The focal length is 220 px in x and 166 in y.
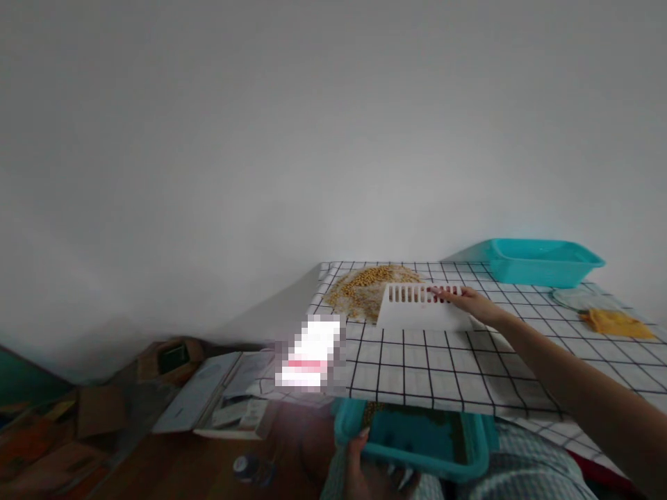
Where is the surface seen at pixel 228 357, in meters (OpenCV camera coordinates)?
(-0.487, 0.673, 1.097)

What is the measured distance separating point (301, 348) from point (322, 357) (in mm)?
42

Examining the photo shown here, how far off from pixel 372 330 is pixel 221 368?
38.88 inches

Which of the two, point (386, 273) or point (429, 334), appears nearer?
point (429, 334)

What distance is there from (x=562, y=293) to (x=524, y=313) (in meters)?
0.125

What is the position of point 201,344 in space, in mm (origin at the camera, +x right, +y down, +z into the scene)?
(-676, 657, 1230)

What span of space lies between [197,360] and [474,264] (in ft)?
4.421

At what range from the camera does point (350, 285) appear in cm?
53.6

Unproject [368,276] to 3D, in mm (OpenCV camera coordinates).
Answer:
(93, 93, 562)

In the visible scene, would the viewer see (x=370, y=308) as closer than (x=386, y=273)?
Yes

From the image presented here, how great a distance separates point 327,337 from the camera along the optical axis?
0.401m

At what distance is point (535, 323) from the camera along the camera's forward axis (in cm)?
37.6

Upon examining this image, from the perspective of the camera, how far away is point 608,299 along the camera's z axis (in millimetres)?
388

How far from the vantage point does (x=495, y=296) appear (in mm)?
455

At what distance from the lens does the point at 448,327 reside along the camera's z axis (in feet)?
1.265

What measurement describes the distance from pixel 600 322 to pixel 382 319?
0.397 meters

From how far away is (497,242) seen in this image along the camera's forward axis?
0.527 meters

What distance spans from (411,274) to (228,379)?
3.286ft

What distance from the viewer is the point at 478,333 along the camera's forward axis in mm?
368

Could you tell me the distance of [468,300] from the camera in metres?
0.359

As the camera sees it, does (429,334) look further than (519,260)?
No
